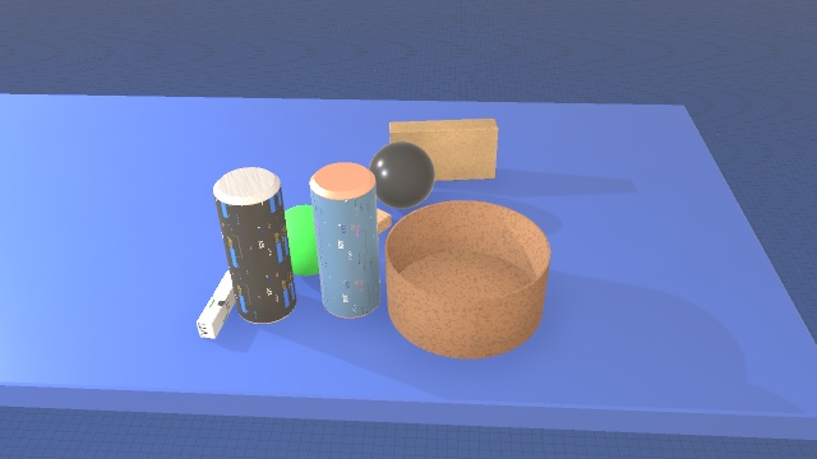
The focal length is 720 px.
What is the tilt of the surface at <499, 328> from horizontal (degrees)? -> 89
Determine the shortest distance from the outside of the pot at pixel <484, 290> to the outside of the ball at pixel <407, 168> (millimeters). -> 67
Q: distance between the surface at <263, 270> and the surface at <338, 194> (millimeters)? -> 97
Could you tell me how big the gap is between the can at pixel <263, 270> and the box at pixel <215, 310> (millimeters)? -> 4
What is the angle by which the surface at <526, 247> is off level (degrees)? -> 90
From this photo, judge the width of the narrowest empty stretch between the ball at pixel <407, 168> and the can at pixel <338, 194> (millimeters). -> 104
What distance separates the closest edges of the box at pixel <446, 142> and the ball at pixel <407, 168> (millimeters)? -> 6
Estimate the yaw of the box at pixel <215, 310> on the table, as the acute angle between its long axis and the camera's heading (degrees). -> 11
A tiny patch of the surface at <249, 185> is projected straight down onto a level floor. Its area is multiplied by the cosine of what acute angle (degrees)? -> 0
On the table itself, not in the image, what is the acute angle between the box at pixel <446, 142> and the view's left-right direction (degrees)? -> 3
